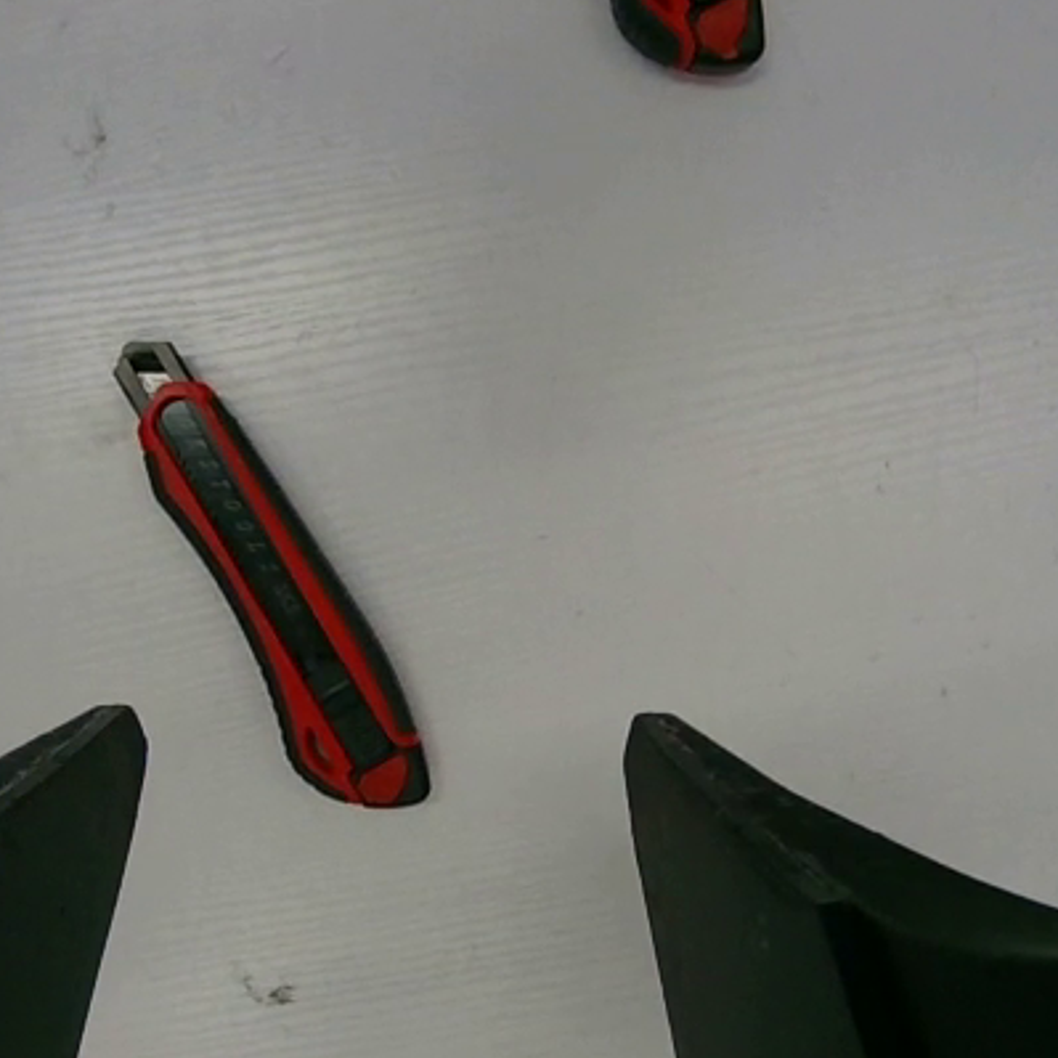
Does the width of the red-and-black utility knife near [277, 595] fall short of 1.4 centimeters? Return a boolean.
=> False
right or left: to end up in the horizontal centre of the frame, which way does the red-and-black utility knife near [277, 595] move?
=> Right
